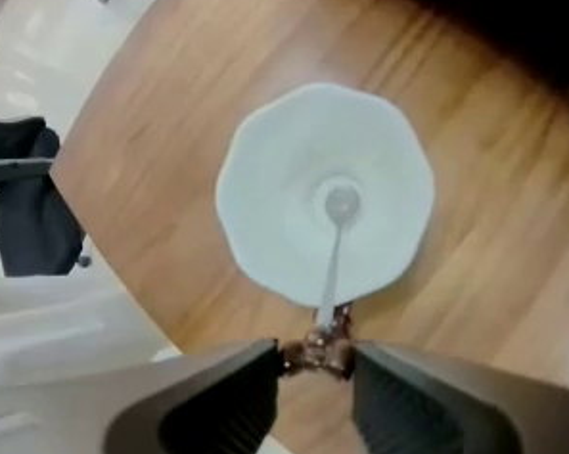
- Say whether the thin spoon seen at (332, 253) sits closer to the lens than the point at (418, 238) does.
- No
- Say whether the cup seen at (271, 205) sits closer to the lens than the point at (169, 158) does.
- Yes
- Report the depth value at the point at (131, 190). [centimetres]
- Approx. 27.6 cm
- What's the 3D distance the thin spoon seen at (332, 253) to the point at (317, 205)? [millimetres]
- Approx. 25 mm
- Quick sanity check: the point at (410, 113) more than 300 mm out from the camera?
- No
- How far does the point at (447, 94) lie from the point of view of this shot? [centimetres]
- Approx. 18.3 cm
